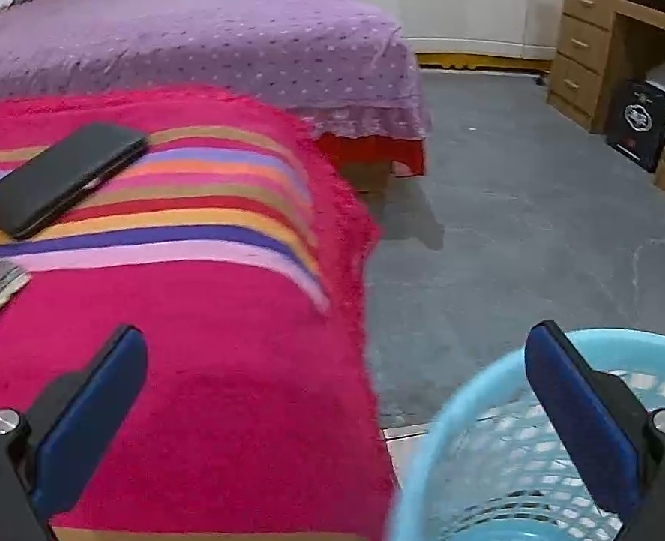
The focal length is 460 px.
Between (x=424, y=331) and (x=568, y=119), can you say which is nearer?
(x=424, y=331)

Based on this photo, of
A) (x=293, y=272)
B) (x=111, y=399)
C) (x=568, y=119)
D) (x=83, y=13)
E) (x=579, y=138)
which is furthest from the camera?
(x=568, y=119)

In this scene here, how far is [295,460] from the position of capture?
189mm

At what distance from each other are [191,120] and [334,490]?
34.6 cm

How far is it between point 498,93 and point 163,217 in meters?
2.188

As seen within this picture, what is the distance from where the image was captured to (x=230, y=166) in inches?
14.10

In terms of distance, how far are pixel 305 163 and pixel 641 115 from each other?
169.0 cm

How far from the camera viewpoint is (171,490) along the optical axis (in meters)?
0.163

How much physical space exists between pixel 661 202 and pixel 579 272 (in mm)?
629

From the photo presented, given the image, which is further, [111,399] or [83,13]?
[83,13]

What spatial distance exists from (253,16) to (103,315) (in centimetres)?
100.0

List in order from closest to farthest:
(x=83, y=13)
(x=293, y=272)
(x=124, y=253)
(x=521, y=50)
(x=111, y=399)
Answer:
(x=111, y=399)
(x=124, y=253)
(x=293, y=272)
(x=83, y=13)
(x=521, y=50)

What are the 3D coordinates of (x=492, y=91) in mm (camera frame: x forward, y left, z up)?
(2103, -812, 875)

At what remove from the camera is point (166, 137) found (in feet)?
1.254

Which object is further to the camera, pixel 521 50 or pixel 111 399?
pixel 521 50

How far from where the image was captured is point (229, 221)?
11.92 inches

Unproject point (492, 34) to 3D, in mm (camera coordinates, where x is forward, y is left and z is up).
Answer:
(2274, -925, 1316)

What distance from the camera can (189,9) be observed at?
1097 millimetres

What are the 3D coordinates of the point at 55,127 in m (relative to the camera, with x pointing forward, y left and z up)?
(0.389, 0.280, 0.132)

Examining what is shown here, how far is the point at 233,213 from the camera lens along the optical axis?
31.1 cm

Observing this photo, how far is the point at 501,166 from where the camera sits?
1474 mm

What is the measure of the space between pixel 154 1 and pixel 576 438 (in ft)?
5.528

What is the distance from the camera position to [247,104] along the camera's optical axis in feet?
1.485
